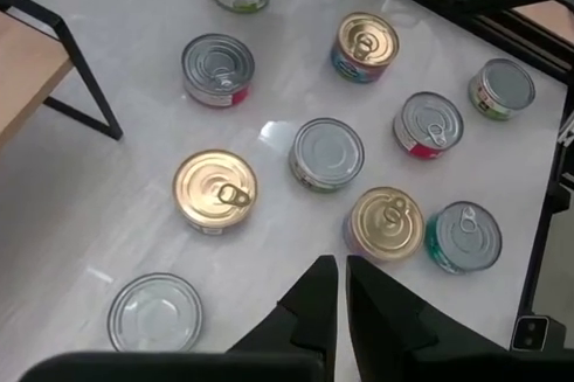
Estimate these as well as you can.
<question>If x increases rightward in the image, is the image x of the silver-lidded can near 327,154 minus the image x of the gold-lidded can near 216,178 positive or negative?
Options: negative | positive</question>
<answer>positive</answer>
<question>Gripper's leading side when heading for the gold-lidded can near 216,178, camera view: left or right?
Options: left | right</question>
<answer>left</answer>
